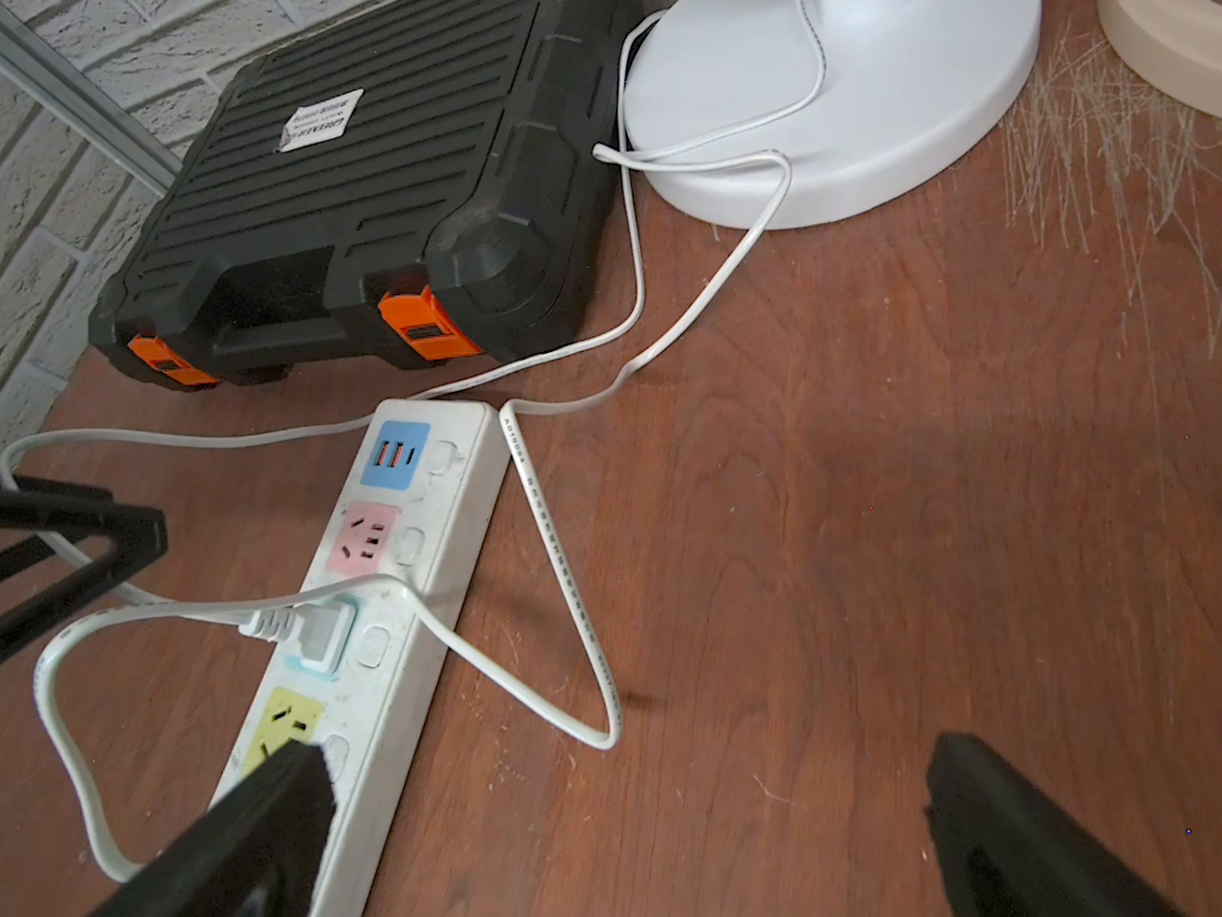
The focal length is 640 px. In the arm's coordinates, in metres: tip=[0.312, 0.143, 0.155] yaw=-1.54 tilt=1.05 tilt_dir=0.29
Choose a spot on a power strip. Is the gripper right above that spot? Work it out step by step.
Power strip: pixel (343, 696)
Spot straight below the gripper: (820, 808)
Offset right in the picture: about -0.181 m
Offset up in the picture: about 0.037 m
Picture right, in the arm's axes = (cos(yaw), sin(yaw)) = (cos(-1.54), sin(-1.54)) = (0.031, -1.000)
Picture up, in the arm's axes = (-sin(yaw), cos(yaw)) = (1.000, 0.031)
Move = offset right * picture right + offset up * picture up = -0.181 * (0.031, -1.000) + 0.037 * (1.000, 0.031) = (0.031, 0.182) m
Goal = tip + move = (0.312, 0.143) + (0.031, 0.182) = (0.343, 0.325) m
Length of the move = sqrt(0.031^2 + 0.182^2) = 0.185 m
Lined up (within 0.02 m)? 0.185 >= 0.02, so no
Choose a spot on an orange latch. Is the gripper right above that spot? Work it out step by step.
Orange latch: pixel (419, 321)
Spot straight below the gripper: (820, 808)
Offset right in the picture: about -0.165 m
Offset up in the picture: about 0.201 m
Picture right, in the arm's axes = (cos(yaw), sin(yaw)) = (cos(-1.54), sin(-1.54)) = (0.031, -1.000)
Picture up, in the arm's axes = (-sin(yaw), cos(yaw)) = (1.000, 0.031)
Move = offset right * picture right + offset up * picture up = -0.165 * (0.031, -1.000) + 0.201 * (1.000, 0.031) = (0.196, 0.171) m
Goal = tip + move = (0.312, 0.143) + (0.196, 0.171) = (0.508, 0.314) m
Length of the move = sqrt(0.196^2 + 0.171^2) = 0.260 m
Lined up (within 0.02 m)? 0.260 >= 0.02, so no
